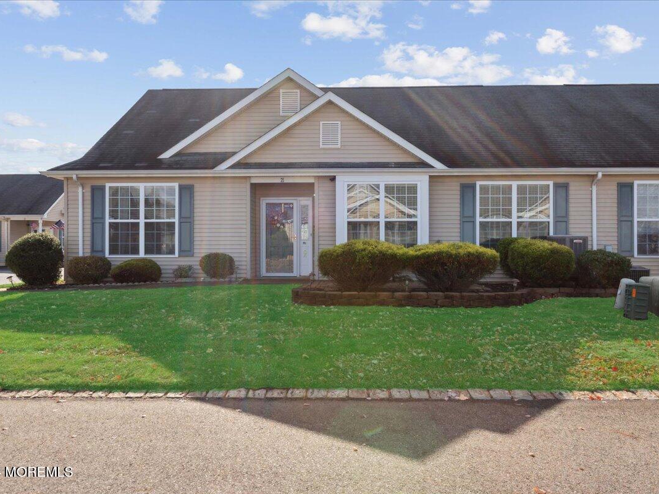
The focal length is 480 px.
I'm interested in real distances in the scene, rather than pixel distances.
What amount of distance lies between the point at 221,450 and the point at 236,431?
321 millimetres

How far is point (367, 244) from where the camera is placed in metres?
9.55

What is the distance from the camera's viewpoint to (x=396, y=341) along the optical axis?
6.71 metres

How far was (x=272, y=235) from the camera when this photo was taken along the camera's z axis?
1442 cm

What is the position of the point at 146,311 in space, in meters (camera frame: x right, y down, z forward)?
(-3.32, 1.17, 8.72)

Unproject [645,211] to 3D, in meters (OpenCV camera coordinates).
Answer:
(8.57, -0.96, 13.14)

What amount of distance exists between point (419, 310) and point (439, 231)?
5045mm

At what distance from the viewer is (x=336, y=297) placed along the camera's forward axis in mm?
9133

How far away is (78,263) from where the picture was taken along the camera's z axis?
12.9 m

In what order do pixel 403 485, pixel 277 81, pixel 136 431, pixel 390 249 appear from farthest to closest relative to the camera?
1. pixel 277 81
2. pixel 390 249
3. pixel 136 431
4. pixel 403 485

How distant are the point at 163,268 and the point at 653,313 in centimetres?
1158

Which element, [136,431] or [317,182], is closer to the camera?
[136,431]

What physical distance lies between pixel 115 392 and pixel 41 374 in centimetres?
113

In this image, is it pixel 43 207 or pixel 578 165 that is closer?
pixel 578 165

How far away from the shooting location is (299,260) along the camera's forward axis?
567 inches

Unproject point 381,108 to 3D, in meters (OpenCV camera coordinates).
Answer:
(1.80, -4.72, 16.54)

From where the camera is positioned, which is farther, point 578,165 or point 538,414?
point 578,165

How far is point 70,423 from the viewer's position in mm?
4184

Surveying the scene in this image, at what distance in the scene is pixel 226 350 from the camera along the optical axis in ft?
20.8

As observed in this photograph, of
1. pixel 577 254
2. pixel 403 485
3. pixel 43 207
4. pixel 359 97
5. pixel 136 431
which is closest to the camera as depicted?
pixel 403 485

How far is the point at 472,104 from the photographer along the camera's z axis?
54.6ft

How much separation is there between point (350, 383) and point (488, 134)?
457 inches

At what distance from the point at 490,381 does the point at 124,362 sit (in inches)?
168
